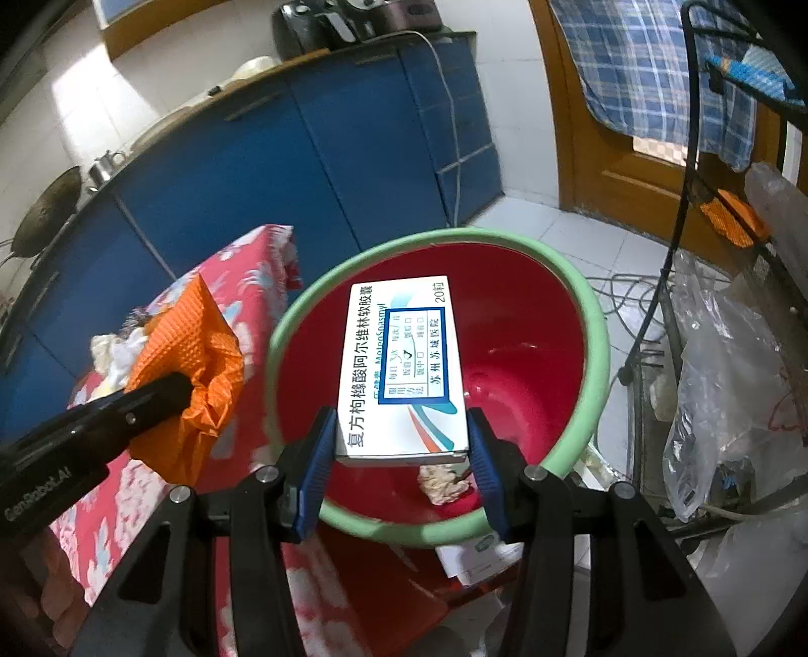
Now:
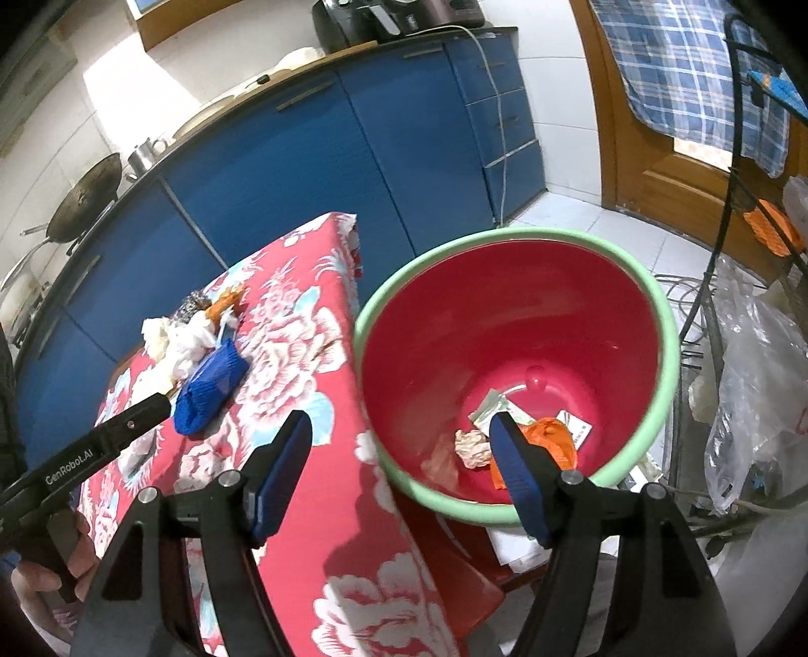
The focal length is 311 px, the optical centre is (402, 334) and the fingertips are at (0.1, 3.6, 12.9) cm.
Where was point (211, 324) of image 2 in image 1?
[148, 340]
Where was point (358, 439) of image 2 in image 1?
[256, 454]
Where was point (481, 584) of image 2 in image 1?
[425, 597]
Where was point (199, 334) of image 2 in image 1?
[137, 350]
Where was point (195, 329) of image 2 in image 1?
[133, 346]
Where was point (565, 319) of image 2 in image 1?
[502, 324]
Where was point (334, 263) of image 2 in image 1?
[258, 277]
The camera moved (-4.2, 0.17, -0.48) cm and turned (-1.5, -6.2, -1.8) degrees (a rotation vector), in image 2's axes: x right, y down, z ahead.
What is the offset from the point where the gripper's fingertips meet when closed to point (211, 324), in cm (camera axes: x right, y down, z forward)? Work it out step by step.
Match in image 1: (148, 340)
Lens distortion: too large to triangulate
Estimated depth ≈ 28.6 cm
Right of the camera ≈ -20.3 cm
Down from the camera ≈ -1.1 cm
Offset = (right, down, depth) − fingertips = (-20.3, -1.1, 28.6) − (0.1, 3.6, 12.9) = (-20.4, -4.7, 15.7) cm
Would closing now pinch that exact spot? no
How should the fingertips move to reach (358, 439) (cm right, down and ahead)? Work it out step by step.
Match in image 1: (256, 454)
Lens distortion: too large to triangulate
Estimated depth ≈ 16.6 cm
Right of the camera ≈ -2.4 cm
Down from the camera ≈ 5.9 cm
Offset = (right, down, depth) − fingertips = (-2.4, 5.9, 16.6) − (0.1, 3.6, 12.9) = (-2.5, 2.3, 3.7) cm
Would closing now pinch that exact spot? no
